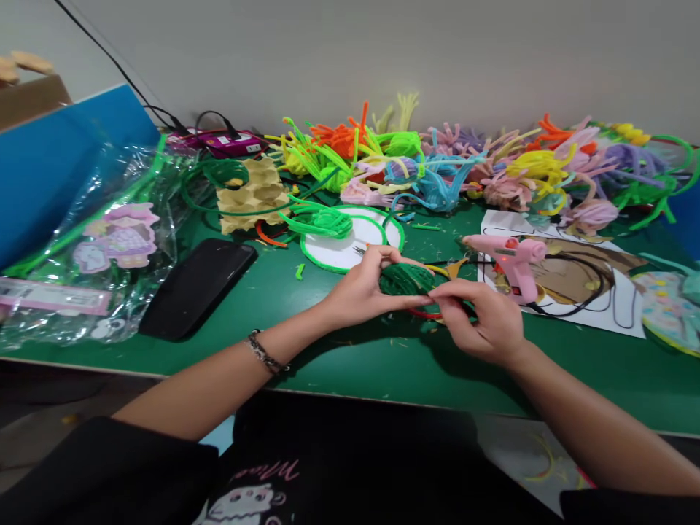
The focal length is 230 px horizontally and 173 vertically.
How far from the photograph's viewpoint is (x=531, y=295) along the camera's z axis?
0.885ft

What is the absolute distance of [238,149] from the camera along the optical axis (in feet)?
1.568

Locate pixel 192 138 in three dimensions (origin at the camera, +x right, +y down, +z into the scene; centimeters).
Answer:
(-32.0, -33.5, 48.8)

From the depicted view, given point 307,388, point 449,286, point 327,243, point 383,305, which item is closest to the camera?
point 449,286

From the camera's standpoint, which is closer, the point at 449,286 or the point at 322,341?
the point at 449,286

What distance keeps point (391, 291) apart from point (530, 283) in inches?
7.36

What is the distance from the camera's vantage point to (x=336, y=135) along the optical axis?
1.225 feet

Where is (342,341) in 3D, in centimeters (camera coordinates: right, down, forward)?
(-0.7, 11.6, 25.8)

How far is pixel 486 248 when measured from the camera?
0.288 metres

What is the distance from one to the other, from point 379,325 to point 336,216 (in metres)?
0.189

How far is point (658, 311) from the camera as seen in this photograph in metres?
0.282

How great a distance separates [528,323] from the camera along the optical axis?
277 millimetres

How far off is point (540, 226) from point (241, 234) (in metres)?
0.487

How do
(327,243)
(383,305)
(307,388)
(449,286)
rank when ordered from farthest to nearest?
(327,243) > (307,388) > (383,305) > (449,286)

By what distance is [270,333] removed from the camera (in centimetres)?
21.4

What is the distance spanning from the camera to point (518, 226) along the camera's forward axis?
1.170 feet

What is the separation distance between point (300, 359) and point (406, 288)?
154 millimetres

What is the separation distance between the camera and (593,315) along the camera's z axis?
0.908ft

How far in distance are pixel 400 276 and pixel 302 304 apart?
5.55 inches

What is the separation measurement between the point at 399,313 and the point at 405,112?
0.471 meters

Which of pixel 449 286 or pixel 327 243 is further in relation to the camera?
pixel 327 243

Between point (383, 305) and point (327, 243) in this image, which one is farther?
point (327, 243)

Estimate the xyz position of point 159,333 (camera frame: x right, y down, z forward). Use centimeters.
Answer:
(-21.3, 10.5, 27.2)
